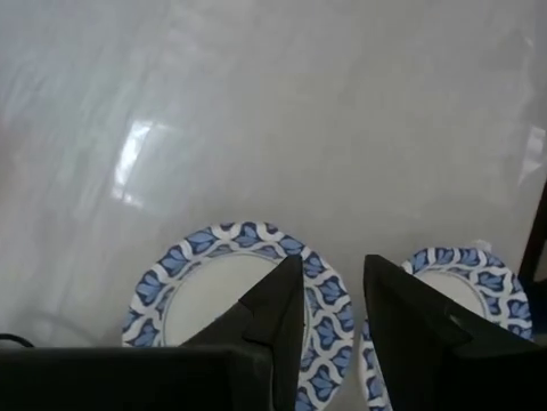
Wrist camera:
Operator: Which is closer to where the photo was taken from, pixel (433, 61) or pixel (311, 373)? Tell me briefly.
Robot: Checking pixel (433, 61) against pixel (311, 373), the one with less depth is pixel (311, 373).
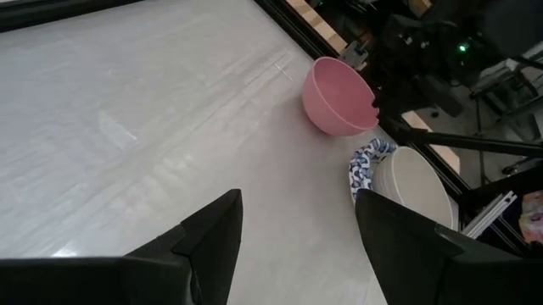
Operator: Which is closer to where the photo was taken from, pixel (424, 154) or pixel (200, 168)? Tell me briefly.
Robot: Checking pixel (424, 154) against pixel (200, 168), the one with less depth is pixel (200, 168).
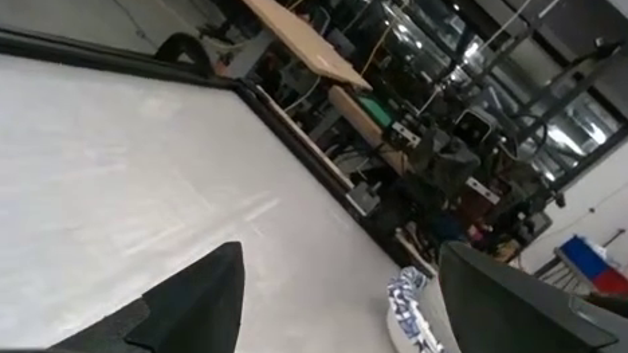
Operator: Which is closer to where the photo was taken from, pixel (246, 137) or pixel (328, 18)? Tell me briefly.
Robot: Checking pixel (246, 137) against pixel (328, 18), the one with less depth is pixel (246, 137).
